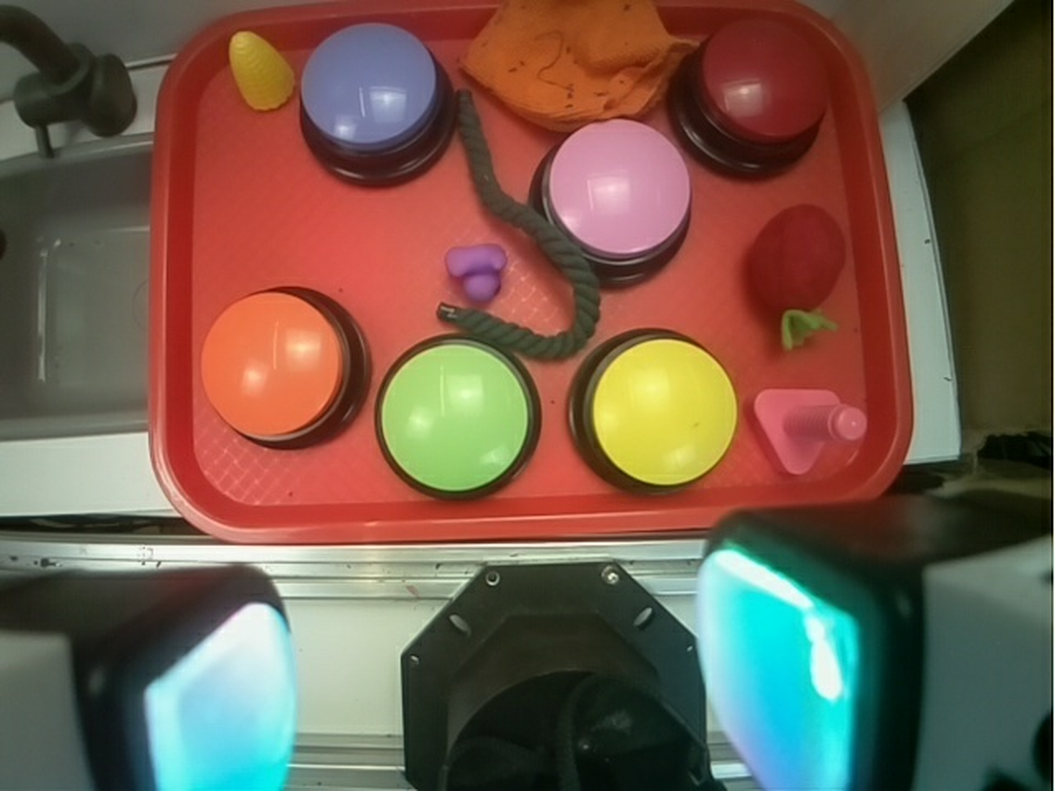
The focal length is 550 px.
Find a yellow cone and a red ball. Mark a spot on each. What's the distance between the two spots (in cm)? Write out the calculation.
Yellow cone: at (257, 70), depth ≈ 28.5 cm
Red ball: at (795, 254), depth ≈ 26.0 cm
Gap across the image ≈ 29.9 cm
Depth gap = 28.5 - 26.0 = 2.5 cm
Distance = √(gap across the image² + depth gap²) = √(29.9² + 2.5²) = 30.0 cm
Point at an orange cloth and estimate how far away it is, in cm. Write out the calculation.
Location: (569, 56)
Edge pixels: (462, 65), (675, 65)
Apparent span = 675 - 462 = 213 px
Actual span ≈ 11.8 cm
Distance from the camera = focal length · actual span / apparent span = 550 · 11.8 / 213 = 30.5 cm
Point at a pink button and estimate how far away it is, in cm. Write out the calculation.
Location: (618, 188)
Edge pixels: (546, 191), (689, 191)
Apparent span = 689 - 546 = 143 px
Actual span ≈ 7.2 cm
Distance from the camera = focal length · actual span / apparent span = 550 · 7.2 / 143 = 27.7 cm
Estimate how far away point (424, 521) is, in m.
0.281
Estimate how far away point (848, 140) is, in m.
0.303
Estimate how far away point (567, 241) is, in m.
0.265
